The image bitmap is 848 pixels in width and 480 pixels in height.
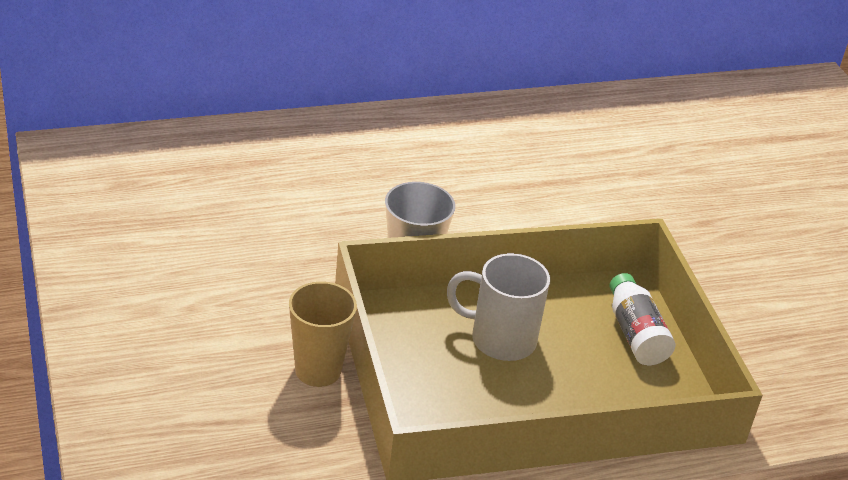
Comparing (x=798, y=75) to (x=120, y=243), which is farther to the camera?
(x=798, y=75)

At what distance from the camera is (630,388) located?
1.568m

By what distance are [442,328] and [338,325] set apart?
0.190m

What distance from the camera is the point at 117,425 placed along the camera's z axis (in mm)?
1454

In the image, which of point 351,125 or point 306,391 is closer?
point 306,391

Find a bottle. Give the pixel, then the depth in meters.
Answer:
[641,321], 1.590 meters

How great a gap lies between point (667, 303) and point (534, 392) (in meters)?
0.236

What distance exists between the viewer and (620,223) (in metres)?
1.682

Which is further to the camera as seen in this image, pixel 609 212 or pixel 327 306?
pixel 609 212

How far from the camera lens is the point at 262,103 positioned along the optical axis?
191.5 centimetres

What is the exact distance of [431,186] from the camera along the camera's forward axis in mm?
1683

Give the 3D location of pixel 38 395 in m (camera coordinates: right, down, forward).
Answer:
(-0.588, 0.237, 2.136)

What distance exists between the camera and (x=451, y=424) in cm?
140.0

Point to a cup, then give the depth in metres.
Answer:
(320, 341), 1.472 metres

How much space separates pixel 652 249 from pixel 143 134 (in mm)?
683

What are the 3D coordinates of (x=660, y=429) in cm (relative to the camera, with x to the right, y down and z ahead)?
(24.9, 20.0, 147.4)

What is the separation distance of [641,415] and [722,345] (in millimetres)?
154

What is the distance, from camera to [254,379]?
152.5 centimetres

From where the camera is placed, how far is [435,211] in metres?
1.695
